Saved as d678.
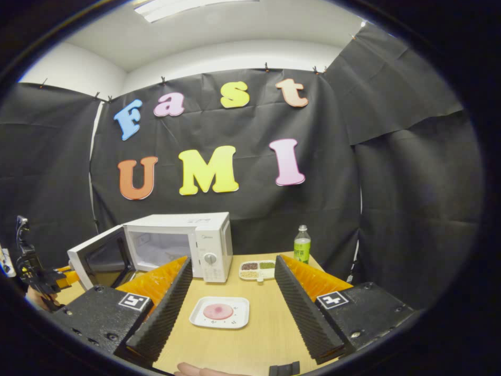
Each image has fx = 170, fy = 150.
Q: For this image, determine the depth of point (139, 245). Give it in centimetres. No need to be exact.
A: 61 centimeters
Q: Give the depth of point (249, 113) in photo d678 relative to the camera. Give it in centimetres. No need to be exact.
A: 99 centimeters
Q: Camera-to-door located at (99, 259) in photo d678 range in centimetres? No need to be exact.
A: 35 centimeters
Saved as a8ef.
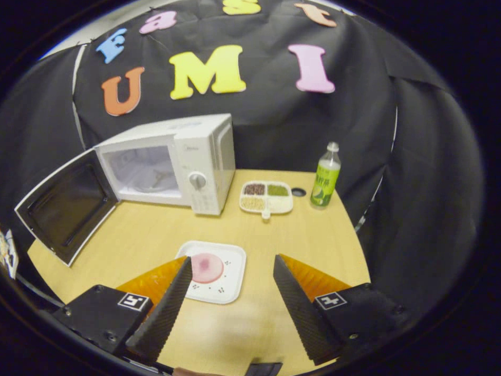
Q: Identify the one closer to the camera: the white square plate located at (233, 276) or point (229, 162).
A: The white square plate located at (233, 276)
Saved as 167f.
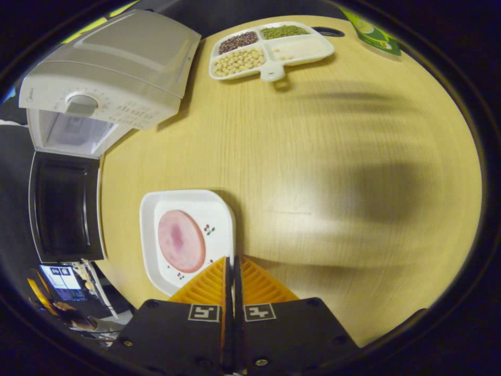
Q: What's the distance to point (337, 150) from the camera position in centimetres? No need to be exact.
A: 12 centimeters
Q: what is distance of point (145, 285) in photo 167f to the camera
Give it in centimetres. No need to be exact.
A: 24 centimeters
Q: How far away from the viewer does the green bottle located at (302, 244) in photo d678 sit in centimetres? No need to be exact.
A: 58 centimeters
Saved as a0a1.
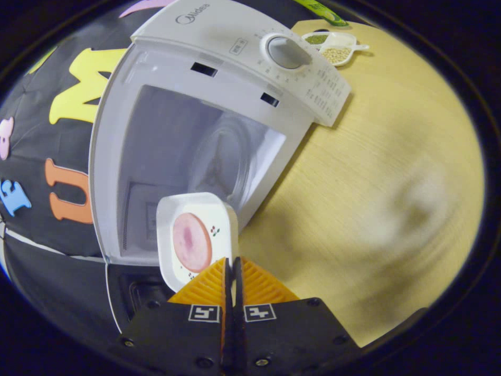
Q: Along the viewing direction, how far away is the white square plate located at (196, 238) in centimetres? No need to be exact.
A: 17 centimeters
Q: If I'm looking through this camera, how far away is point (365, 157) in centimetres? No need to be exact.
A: 17 centimeters
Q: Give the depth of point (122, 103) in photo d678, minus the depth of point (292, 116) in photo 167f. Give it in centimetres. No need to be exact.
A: 79 centimeters
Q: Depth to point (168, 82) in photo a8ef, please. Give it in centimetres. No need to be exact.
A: 59 centimeters
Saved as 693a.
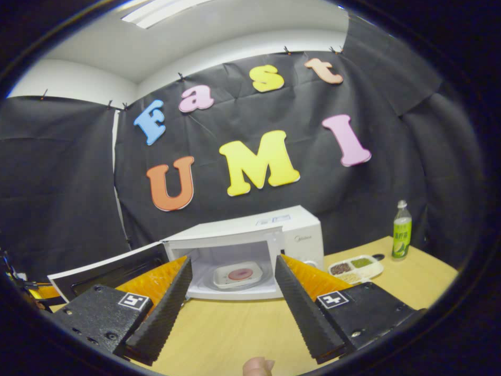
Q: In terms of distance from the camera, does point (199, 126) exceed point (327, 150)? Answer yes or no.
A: Yes
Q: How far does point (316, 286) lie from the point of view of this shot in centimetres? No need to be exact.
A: 9 centimeters
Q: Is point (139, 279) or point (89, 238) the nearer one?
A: Point (139, 279)
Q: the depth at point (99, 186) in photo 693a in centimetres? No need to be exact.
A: 80 centimeters
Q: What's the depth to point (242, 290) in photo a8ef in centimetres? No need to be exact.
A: 28 centimeters
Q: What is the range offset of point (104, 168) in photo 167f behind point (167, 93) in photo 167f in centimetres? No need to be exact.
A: 19 centimeters
